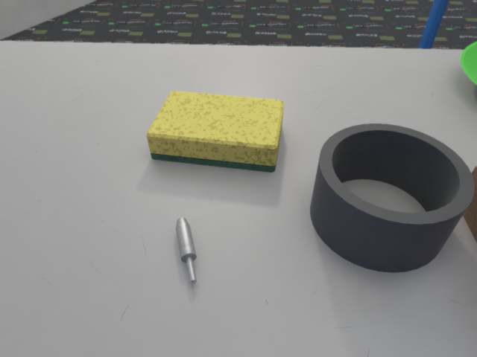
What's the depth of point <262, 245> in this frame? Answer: Point <262, 245> sits about 25.0 cm away.
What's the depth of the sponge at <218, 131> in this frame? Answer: The sponge at <218, 131> sits about 29.6 cm away.
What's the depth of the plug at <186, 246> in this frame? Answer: The plug at <186, 246> sits about 23.8 cm away.
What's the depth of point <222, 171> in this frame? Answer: Point <222, 171> sits about 30.3 cm away.
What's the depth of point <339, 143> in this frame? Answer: Point <339, 143> sits about 25.2 cm away.
